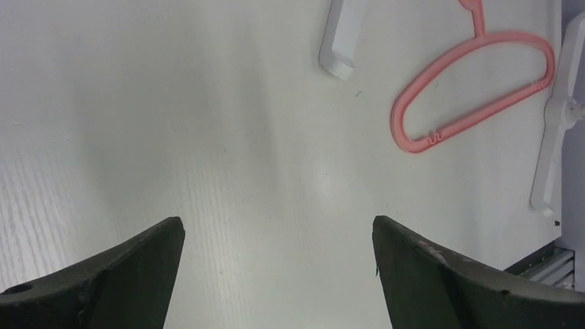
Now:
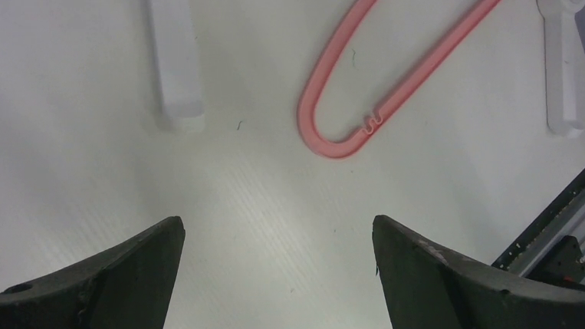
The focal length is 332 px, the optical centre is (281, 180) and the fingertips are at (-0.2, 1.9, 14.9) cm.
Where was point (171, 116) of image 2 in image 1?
[333, 59]
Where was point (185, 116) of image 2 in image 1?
[342, 64]
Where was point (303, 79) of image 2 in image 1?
[404, 85]
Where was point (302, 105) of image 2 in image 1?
[399, 103]
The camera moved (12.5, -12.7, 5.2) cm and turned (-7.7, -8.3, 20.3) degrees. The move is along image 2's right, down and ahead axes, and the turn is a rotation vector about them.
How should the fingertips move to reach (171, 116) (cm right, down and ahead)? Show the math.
Same point in image 1: (333, 59)
Lens distortion: small
Without the rotation = (333, 59) rotated by (7.7, 8.3, -20.3) degrees = (329, -18)
Disparity in x = 329 - 171 = 158 px
Pixels from centre = 329 - 281 = 48 px
Depth = (focal length × move right - pixels from centre × move ahead) / disparity = (332 × 12.5 - 48 × 5.2) / 158 = (4150 - 249.6) / 158 = 3900.4 / 158 = 24.7 cm
Right of the camera = (x - centre x) × depth / focal length = (171 - 281) × 24.7 / 332 = -8.2 cm
Down from the camera = (y - centre y) × depth / focal length = (116 - 180) × 24.7 / 332 = -4.8 cm
From the fingertips = (right, down, depth) - fingertips = (-8.2, -4.8, 24.7) - (-0.2, 1.9, 14.9) = (-8.0, -6.7, 9.8) cm
Between the fingers? no
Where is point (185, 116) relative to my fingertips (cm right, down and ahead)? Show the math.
Same point in image 1: (342, 64)
Lens distortion: small
Without the rotation = (342, 64) rotated by (7.7, 8.3, -20.3) degrees = (341, -17)
Disparity in x = 341 - 185 = 156 px
Pixels from centre = 341 - 281 = 60 px
Depth = (focal length × move right - pixels from centre × move ahead) / disparity = (332 × 12.5 - 60 × 5.2) / 156 = (4150 - 312) / 156 = 3838 / 156 = 24.6 cm
Right of the camera = (x - centre x) × depth / focal length = (185 - 281) × 24.6 / 332 = -7.1 cm
Down from the camera = (y - centre y) × depth / focal length = (116 - 180) × 24.6 / 332 = -4.7 cm
From the fingertips = (right, down, depth) - fingertips = (-7.1, -4.7, 24.6) - (-0.2, 1.9, 14.9) = (-6.9, -6.6, 9.7) cm
Between the fingers? no
